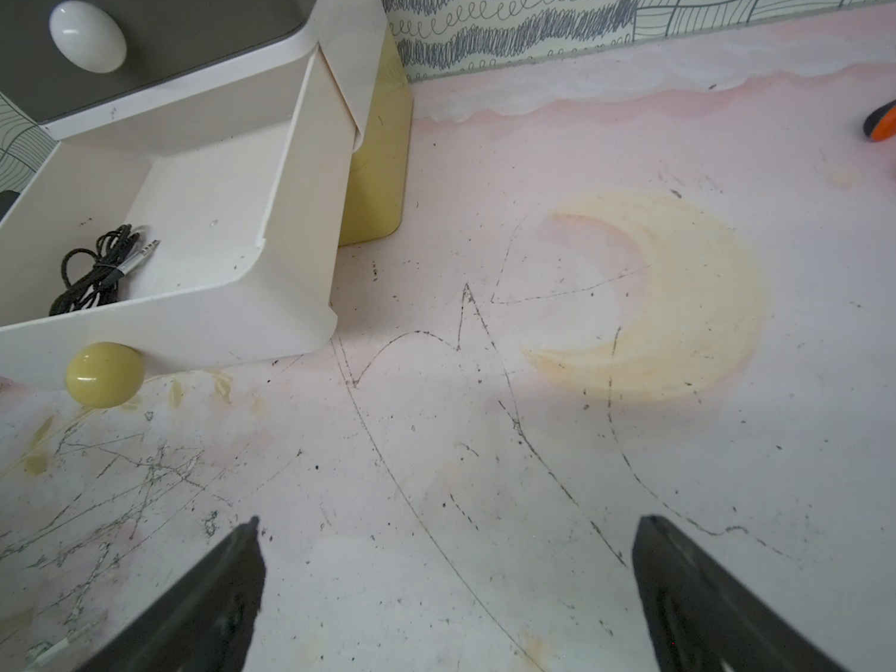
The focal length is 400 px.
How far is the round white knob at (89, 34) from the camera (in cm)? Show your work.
Actual span: about 2.8 cm
Endpoints: (68, 58), (107, 14)
Span in pixels = sqrt((107 - 68)^2 + (58 - 14)^2) = 59 px
Depth = focal length * actual span / span in pixels = 400 * 2.8 / 59 = 19.0 cm
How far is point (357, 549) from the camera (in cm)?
21.0
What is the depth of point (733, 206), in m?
0.256
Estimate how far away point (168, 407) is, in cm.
29.9
